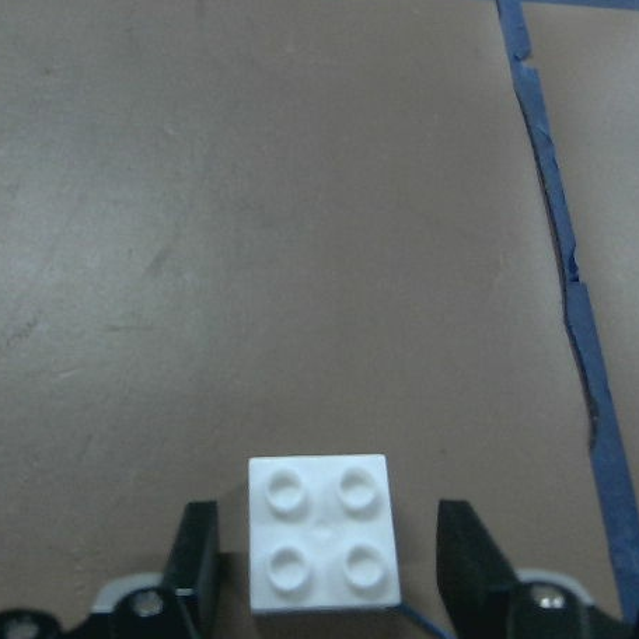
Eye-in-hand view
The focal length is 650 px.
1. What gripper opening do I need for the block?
Something like 0.031 m.
